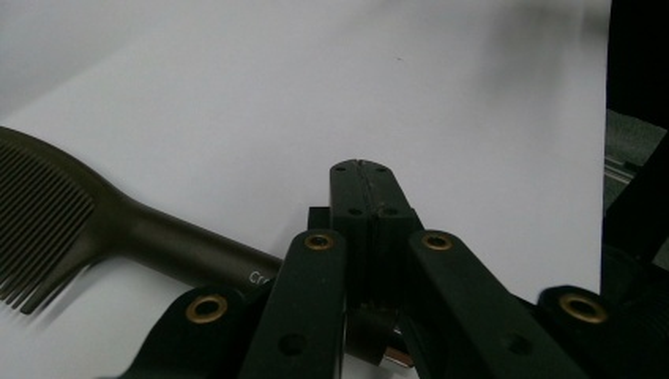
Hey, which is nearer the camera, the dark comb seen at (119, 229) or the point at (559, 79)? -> the dark comb seen at (119, 229)
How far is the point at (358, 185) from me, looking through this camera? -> 3.8 inches
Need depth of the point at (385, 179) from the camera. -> 3.9 inches
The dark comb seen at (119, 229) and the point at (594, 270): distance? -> 7.1 inches
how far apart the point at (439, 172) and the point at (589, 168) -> 3.2 inches
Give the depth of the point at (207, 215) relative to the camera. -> 5.3 inches
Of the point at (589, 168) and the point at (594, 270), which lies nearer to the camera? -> the point at (594, 270)
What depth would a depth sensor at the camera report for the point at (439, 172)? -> 6.3 inches
